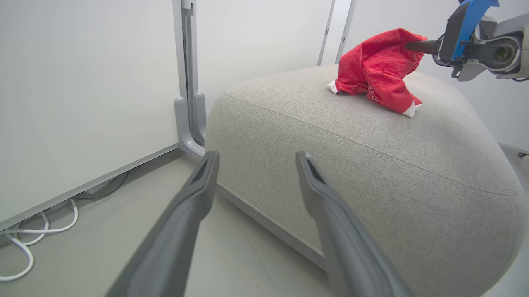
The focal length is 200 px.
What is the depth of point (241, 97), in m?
0.412
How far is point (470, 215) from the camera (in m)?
0.222
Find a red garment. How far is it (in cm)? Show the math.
Pixel: (376, 70)
Edge pixels: (372, 101), (395, 29)
Apparent size = √((395 − 372)² + (101 − 29)²) = 76 px
Actual size ≈ 12.7 cm
Distance from the camera = focal length × actual size ÷ apparent size = 200 × 12.7 ÷ 76 = 33.4 cm
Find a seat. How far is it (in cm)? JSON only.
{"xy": [371, 173], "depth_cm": 27.1}
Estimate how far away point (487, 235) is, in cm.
21.6
